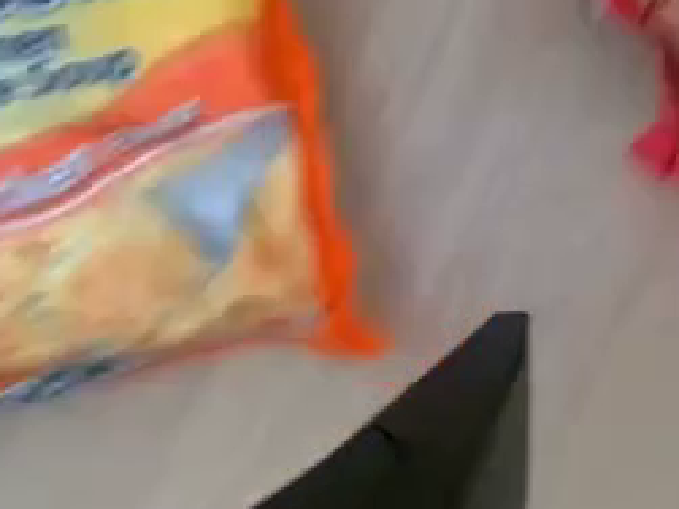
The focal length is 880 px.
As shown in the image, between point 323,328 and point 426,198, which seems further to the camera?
point 426,198

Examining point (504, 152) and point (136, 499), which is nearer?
point (504, 152)

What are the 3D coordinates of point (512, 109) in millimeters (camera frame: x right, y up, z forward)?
(45, 38, 224)

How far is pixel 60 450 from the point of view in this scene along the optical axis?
10.18 inches

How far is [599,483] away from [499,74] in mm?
108

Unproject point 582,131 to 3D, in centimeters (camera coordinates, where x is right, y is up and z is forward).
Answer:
(6.3, 3.2, 21.8)

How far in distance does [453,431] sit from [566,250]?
0.504 feet

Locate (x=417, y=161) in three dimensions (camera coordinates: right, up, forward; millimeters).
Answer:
(21, 25, 231)

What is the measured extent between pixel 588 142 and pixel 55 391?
0.513 ft

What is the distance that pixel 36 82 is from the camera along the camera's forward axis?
0.729 ft

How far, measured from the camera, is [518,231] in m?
0.223

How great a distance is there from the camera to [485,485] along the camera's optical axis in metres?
0.073

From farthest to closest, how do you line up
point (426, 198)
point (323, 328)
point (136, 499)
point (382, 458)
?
point (136, 499), point (426, 198), point (323, 328), point (382, 458)

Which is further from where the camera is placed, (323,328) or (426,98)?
(426,98)

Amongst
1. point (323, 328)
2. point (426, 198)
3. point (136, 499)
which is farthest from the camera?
point (136, 499)

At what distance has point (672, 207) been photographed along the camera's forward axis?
0.211 m

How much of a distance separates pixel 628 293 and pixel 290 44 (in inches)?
4.05

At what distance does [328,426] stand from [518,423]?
0.152m

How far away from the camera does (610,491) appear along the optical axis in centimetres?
21.4

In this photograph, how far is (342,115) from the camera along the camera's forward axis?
23.8 centimetres

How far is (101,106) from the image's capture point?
0.218m

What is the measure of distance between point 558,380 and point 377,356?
4.7 centimetres

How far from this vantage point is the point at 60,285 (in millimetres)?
220
